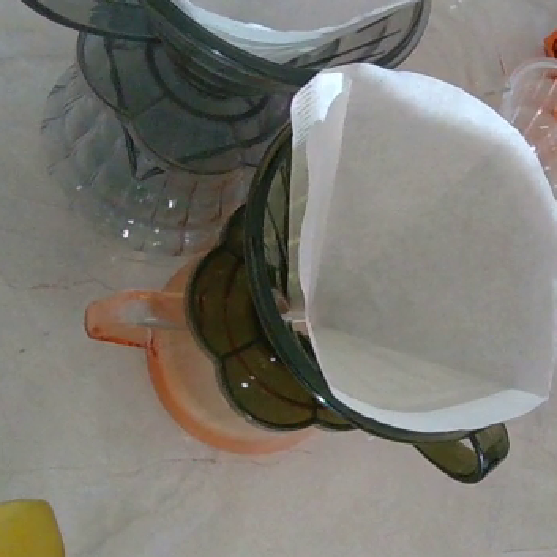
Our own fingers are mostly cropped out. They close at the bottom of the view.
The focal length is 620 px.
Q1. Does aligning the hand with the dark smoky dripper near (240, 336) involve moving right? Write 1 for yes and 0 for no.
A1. 0

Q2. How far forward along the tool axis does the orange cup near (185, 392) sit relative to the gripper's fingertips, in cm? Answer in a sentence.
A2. The approach-axis offset between the TCP and the orange cup near (185, 392) is 17.1 centimetres.

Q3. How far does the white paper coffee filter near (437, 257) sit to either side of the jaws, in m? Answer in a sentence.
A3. To be in line with the white paper coffee filter near (437, 257), the fingertips should slide 0.025 metres to the right.

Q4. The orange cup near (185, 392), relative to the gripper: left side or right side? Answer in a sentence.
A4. To center on the orange cup near (185, 392), the arm must translate left.

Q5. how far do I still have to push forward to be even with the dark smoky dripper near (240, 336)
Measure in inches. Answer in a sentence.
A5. Only counting the approach direction, the dark smoky dripper near (240, 336) is forward of the fingertip plane by 5.1 inches.

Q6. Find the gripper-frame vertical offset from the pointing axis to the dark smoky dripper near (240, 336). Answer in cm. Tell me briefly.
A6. Shift 3.9 centimetres down.

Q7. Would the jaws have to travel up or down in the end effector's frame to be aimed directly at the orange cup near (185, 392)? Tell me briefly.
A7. The gripper should go down.

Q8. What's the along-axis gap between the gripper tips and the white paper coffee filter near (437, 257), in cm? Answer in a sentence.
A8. Projected onto the approach axis, the distance from the fingertips to the white paper coffee filter near (437, 257) comes to 13.2 centimetres.

